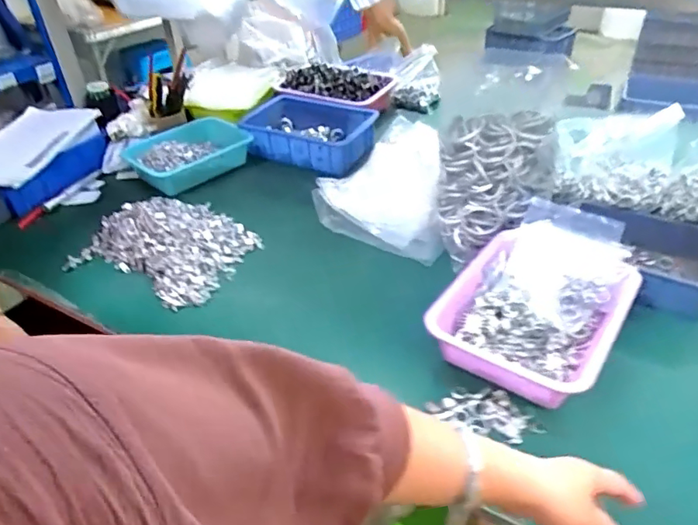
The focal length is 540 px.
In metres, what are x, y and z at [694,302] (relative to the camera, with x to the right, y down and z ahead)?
(0.555, 0.064, 0.867)

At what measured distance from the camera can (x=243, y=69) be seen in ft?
4.829

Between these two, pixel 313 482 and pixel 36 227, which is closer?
pixel 313 482

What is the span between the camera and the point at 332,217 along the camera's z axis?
1054 mm

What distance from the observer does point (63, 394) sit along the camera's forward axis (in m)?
0.193

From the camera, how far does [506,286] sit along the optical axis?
0.845m

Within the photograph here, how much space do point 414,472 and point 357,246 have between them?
0.649 m

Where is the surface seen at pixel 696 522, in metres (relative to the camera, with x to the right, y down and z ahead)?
(0.431, 0.321, 0.668)

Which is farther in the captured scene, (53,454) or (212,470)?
(212,470)

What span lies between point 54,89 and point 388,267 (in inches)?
73.48

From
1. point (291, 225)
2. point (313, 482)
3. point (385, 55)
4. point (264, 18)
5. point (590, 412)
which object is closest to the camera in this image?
point (313, 482)

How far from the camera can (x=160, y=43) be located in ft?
7.484

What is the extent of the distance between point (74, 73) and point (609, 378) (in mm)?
1189

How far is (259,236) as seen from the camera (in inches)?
40.65

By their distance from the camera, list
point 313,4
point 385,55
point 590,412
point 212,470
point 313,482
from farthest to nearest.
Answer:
point 385,55, point 313,4, point 590,412, point 313,482, point 212,470

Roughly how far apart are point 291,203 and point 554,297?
53.5cm

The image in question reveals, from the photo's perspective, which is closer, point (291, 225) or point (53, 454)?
point (53, 454)

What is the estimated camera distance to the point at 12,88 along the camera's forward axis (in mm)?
2042

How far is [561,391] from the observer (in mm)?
649

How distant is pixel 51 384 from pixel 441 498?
31.0 centimetres

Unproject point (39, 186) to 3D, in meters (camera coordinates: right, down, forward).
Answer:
(-0.634, -0.155, 1.106)

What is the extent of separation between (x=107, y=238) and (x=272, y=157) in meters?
0.399

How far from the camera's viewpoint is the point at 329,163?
4.013ft
